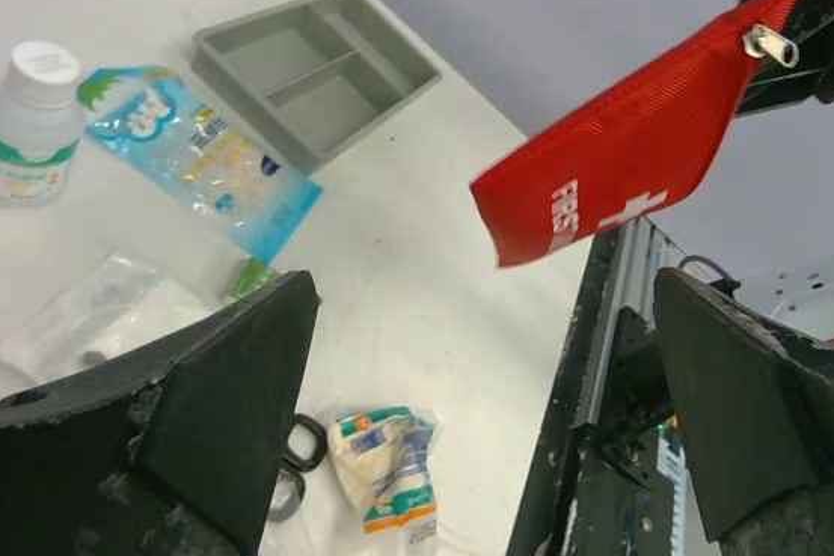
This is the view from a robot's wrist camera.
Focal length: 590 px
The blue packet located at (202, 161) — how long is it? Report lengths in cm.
Around 17.4 cm long.
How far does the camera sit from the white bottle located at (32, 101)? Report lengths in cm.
I'd say 29.1 cm.
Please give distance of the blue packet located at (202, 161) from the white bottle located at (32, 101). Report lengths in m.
Estimated: 0.133 m.
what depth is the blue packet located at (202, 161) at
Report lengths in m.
The depth is 0.421 m.
